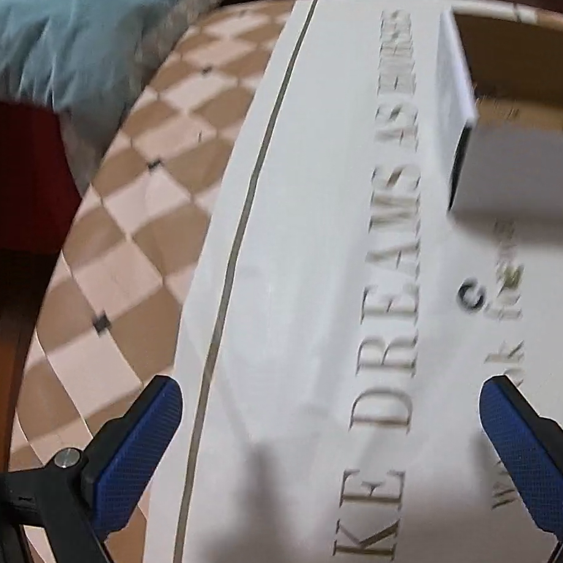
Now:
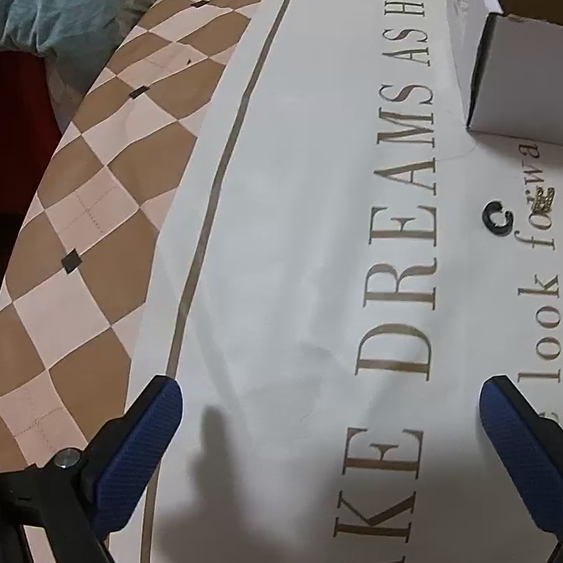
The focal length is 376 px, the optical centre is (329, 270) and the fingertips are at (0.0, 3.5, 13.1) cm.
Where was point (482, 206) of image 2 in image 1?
[458, 285]
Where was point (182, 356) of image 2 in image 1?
[208, 413]
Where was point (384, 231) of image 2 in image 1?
[374, 309]
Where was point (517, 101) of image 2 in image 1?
[492, 191]
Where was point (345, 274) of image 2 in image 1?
[341, 346]
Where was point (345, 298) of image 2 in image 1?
[341, 367]
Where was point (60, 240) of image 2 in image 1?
[89, 303]
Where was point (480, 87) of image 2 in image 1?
[458, 183]
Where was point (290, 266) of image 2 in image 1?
[295, 340]
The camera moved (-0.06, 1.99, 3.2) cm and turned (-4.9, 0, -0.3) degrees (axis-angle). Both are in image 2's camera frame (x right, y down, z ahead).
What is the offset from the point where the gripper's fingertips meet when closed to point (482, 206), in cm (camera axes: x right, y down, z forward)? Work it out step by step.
Same point in image 1: (458, 285)
Lens distortion: too large to triangulate
Depth by eye ≈ 15.2 cm
Right of the camera ≈ 6.7 cm
Down from the camera ≈ -2.8 cm
Offset = (right, down, depth) - fingertips = (6.7, -2.8, 15.2) - (0.0, 3.5, 13.1) = (6.7, -6.3, 2.1) cm
Between the fingers? no
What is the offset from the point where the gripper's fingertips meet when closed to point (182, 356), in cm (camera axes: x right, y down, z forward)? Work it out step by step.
Same point in image 1: (208, 413)
Lens distortion: too large to triangulate
Depth by eye ≈ 14.2 cm
Right of the camera ≈ -5.9 cm
Down from the camera ≈ 3.5 cm
Offset = (right, down, depth) - fingertips = (-5.9, 3.5, 14.2) - (0.0, 3.5, 13.1) = (-5.9, 0.0, 1.1) cm
Between the fingers? no
